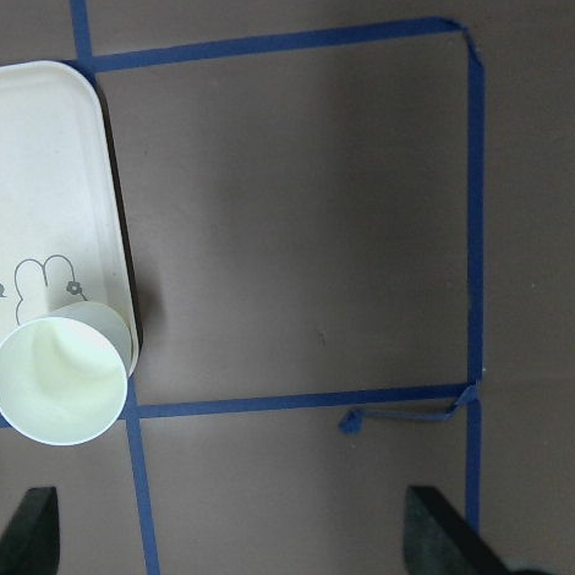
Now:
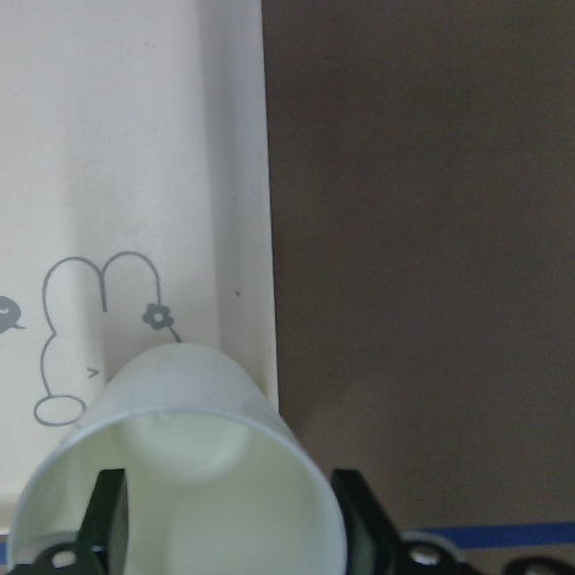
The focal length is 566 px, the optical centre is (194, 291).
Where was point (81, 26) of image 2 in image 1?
[24, 145]
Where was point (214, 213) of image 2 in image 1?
[97, 233]
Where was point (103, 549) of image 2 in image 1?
on the gripper
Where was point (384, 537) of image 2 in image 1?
on the gripper
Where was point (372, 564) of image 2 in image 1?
on the gripper
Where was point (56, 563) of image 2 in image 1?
on the gripper
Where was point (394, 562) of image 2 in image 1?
on the gripper
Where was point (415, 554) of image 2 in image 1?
on the gripper
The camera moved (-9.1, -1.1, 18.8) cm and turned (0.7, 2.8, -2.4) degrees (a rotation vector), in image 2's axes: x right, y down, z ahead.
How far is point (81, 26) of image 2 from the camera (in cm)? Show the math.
Match in image 1: (24, 145)
Lens distortion: small
With the camera's turn undone = (24, 145) rotated by (-0.7, -2.8, 2.4) degrees = (0, 142)
Disparity in y = 142 − 26 = 116 px
Pixels from centre = 142 − 291 = -149 px
Depth = (focal length × move down − pixels from centre × move ahead) / disparity = (566 × (-1.1) − (-149) × 18.8) / 116 = (-622.6 − (-2801.2)) / 116 = 2178.6 / 116 = 18.8 cm
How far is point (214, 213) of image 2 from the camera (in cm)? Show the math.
Match in image 1: (97, 233)
Lens distortion: small
With the camera's turn undone = (97, 233) rotated by (-0.7, -2.8, 2.4) degrees = (71, 235)
Disparity in x = 71 − 214 = -143 px
Pixels from centre = 71 − 194 = -123 px
Depth = (focal length × move right − pixels from centre × move ahead) / disparity = (566 × (-9.1) − (-123) × 18.8) / (-143) = (-5150.6 − (-2312.4)) / (-143) = -2838.2 / (-143) = 19.8 cm
